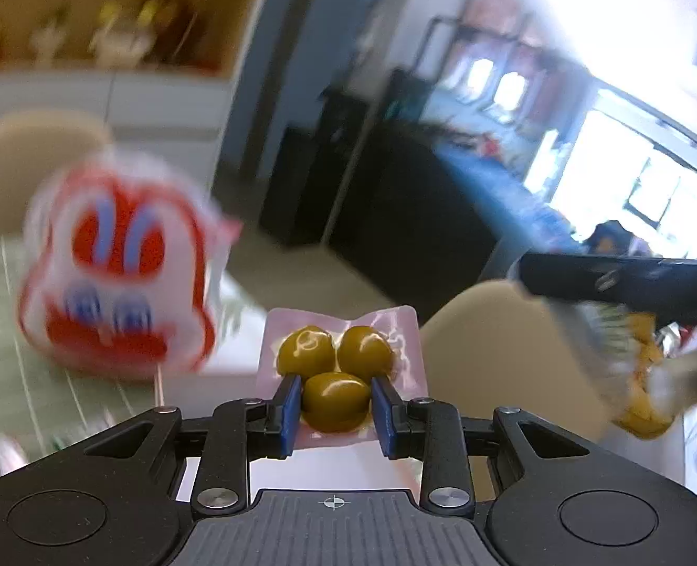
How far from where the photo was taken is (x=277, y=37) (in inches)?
103.83

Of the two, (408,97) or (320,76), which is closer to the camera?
(408,97)

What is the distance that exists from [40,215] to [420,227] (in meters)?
2.012

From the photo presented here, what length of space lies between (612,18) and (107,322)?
361.4 cm

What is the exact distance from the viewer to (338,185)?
94.87 inches

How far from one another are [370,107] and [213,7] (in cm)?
118.2

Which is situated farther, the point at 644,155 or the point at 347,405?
the point at 644,155

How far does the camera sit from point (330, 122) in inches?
86.49

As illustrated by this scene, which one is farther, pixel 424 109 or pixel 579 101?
pixel 579 101

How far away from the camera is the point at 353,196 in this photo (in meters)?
2.423

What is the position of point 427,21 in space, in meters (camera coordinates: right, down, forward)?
(0.500, -1.603, 1.992)

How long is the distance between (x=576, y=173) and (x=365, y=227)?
6.874 feet

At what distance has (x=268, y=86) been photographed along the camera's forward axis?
9.277 ft

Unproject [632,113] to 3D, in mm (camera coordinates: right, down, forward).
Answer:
(2376, -1412, 2408)

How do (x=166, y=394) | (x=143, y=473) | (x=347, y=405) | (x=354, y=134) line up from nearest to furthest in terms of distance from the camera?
(x=143, y=473) → (x=347, y=405) → (x=166, y=394) → (x=354, y=134)

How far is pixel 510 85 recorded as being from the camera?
2480 mm

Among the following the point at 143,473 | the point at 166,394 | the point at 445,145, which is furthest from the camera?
the point at 445,145

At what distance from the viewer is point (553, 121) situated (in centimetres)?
245.5

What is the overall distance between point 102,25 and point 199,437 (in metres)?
1.440

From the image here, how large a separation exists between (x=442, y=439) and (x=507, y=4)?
134.07 inches

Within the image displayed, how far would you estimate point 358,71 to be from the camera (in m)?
2.149

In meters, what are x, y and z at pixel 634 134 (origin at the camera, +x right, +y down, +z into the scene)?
(2.434, -1.258, 2.492)

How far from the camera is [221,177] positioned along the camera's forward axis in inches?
117.78
